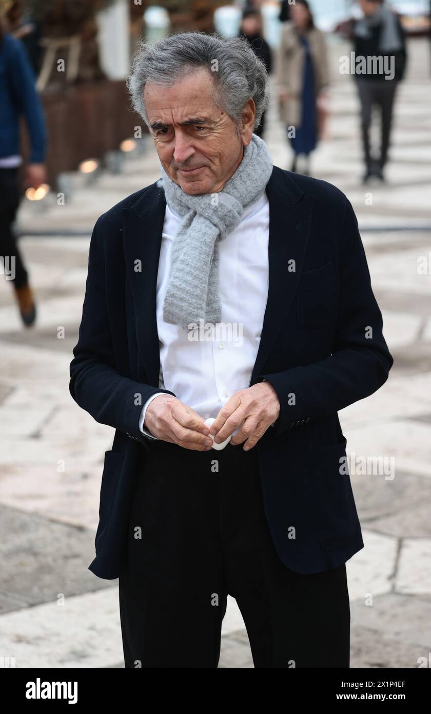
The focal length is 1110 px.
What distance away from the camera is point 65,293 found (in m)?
8.49

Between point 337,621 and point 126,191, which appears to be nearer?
point 337,621

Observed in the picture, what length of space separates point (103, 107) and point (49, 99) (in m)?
2.00

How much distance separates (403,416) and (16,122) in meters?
3.12

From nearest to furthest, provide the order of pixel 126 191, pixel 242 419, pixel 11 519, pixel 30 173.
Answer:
pixel 242 419, pixel 11 519, pixel 30 173, pixel 126 191

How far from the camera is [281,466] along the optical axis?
7.41 ft

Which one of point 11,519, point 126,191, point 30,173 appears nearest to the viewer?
point 11,519

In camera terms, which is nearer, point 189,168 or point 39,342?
point 189,168

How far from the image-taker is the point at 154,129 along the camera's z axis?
86.9 inches

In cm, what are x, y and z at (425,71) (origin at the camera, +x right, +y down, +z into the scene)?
(613, -832, 3253)

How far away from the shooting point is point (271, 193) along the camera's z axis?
2.29 meters

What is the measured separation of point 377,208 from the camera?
11.6 meters

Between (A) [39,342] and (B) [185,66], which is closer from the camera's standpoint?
(B) [185,66]

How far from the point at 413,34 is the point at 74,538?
154 feet

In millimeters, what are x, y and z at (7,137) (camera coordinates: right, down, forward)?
(-1271, -1343, 6824)

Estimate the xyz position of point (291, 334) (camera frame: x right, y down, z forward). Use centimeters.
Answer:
(15, -5, 225)

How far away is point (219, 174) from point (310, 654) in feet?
3.26

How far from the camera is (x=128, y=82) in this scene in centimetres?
233

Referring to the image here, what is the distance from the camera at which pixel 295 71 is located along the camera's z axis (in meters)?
12.5

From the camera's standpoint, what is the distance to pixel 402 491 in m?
4.61

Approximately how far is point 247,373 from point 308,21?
10782mm

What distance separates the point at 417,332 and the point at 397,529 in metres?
3.02

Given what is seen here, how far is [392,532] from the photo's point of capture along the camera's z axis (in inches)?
166
